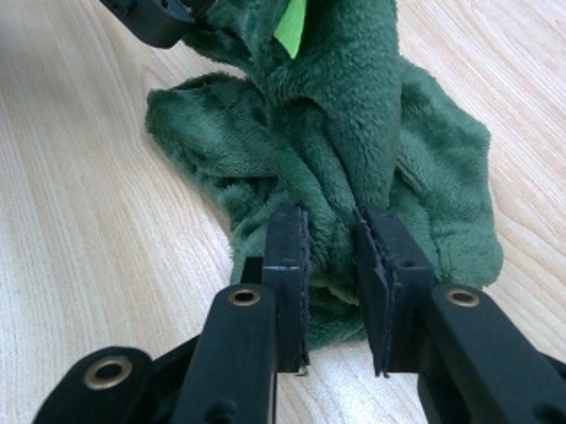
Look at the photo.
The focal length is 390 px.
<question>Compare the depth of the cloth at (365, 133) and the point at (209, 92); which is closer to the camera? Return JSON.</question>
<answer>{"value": "cloth at (365, 133)"}</answer>
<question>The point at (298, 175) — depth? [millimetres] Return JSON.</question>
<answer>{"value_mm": 105}</answer>
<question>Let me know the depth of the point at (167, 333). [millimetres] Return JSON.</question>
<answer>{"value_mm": 155}</answer>
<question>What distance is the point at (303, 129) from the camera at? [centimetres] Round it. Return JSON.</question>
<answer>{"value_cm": 11}</answer>
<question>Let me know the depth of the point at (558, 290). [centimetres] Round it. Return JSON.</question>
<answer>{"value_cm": 17}</answer>
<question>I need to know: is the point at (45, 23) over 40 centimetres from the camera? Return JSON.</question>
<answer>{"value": false}</answer>
